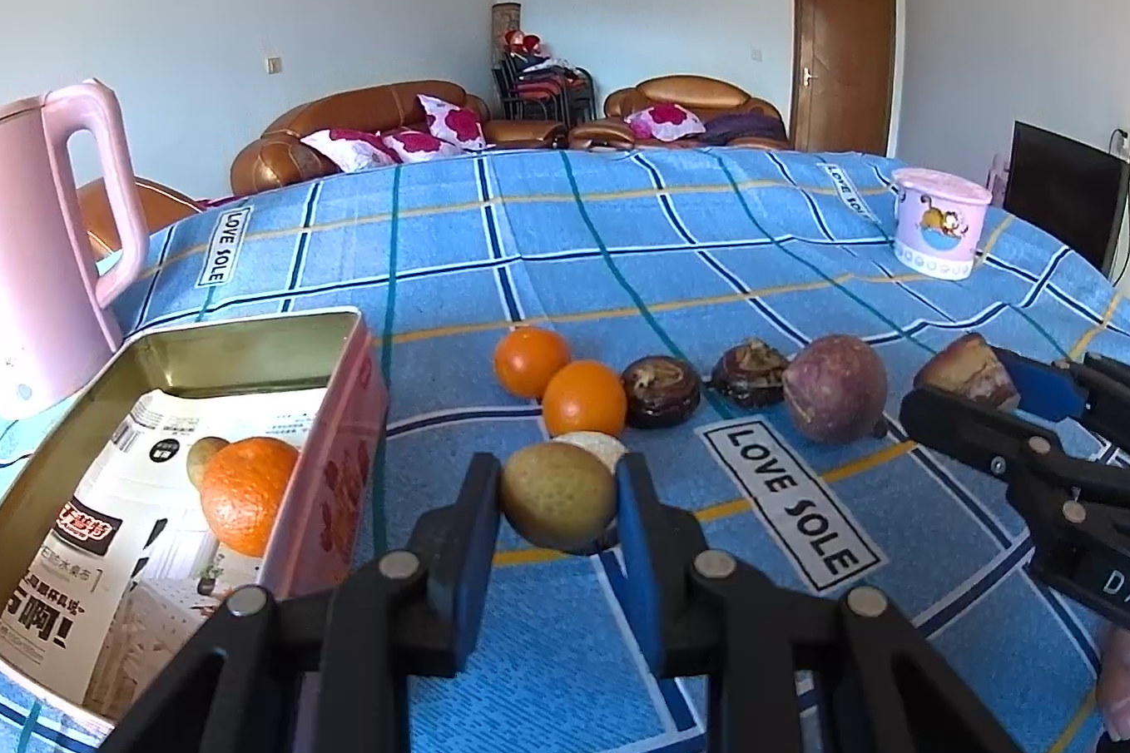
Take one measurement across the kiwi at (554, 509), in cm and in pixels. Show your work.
True size ≈ 2.4 cm
Edges: (548, 548), (567, 443)
Size in the image = √((567 − 548)² + (548 − 443)²) = 107 px
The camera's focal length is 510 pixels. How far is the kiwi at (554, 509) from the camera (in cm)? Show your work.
Depth = focal length × true size / size in the image = 510 × 2.4 / 107 = 11.4 cm
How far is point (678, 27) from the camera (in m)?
3.526
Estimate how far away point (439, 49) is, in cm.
333.2
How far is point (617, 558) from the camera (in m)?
0.161
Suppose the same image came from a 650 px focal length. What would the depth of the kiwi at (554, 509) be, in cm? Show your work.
Depth = focal length × true size / size in the image = 650 × 2.4 / 107 = 14.6 cm
